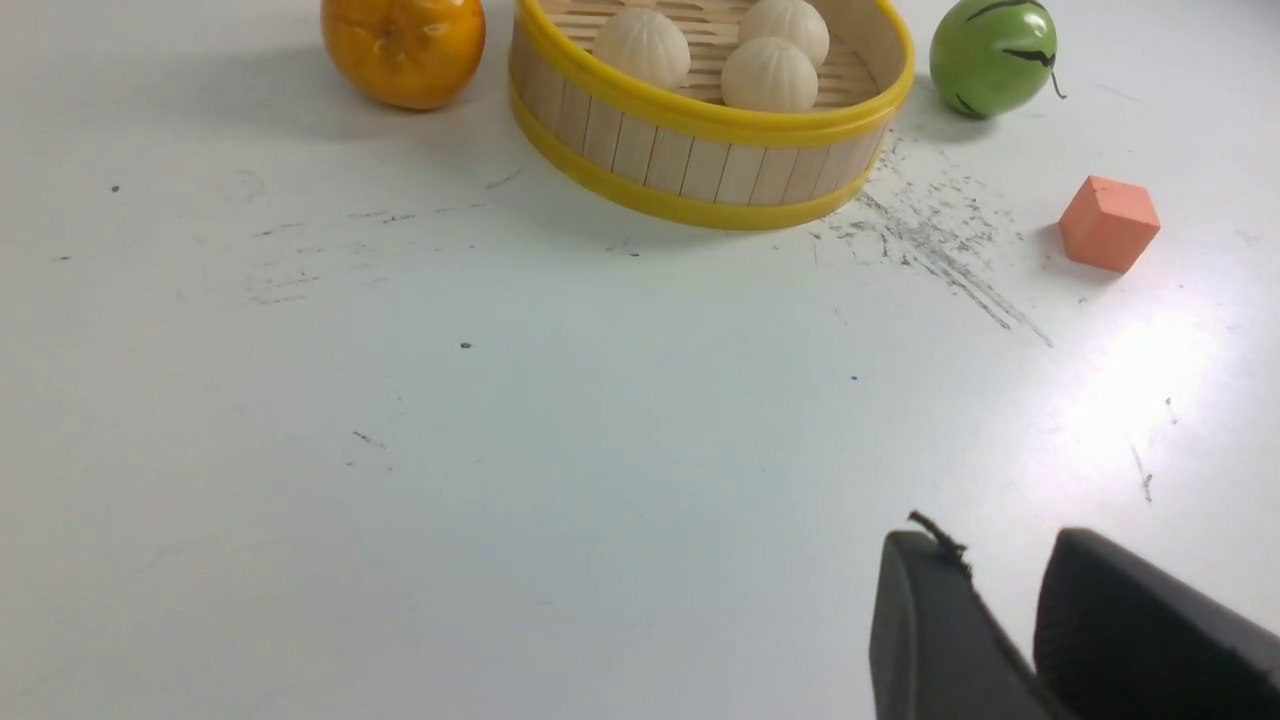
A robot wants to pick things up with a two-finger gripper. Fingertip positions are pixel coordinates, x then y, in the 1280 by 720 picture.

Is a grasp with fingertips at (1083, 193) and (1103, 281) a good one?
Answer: Yes

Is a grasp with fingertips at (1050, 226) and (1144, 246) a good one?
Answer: Yes

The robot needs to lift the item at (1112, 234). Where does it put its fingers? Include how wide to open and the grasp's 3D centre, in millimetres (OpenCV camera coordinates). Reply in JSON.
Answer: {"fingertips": [[1033, 198], [1159, 284]], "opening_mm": 84, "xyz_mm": [254, -74, 513]}

